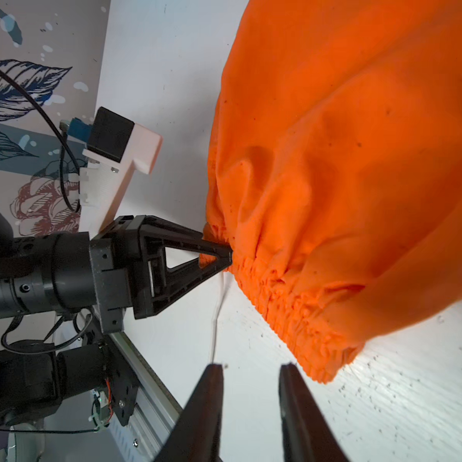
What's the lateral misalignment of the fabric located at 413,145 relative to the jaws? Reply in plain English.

89mm right, roughly.

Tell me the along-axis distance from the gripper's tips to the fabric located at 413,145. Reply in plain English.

About 82mm along the axis.

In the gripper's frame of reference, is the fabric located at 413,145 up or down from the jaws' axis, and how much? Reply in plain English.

Should be 63mm up.

